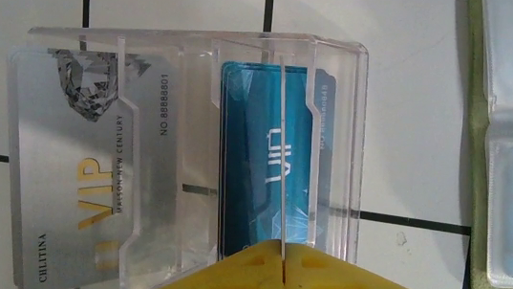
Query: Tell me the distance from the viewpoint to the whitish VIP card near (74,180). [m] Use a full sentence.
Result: Seen from the camera, the whitish VIP card near (74,180) lies at a depth of 0.138 m.
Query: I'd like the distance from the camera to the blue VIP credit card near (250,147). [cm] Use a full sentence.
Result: The depth of the blue VIP credit card near (250,147) is 13.7 cm.
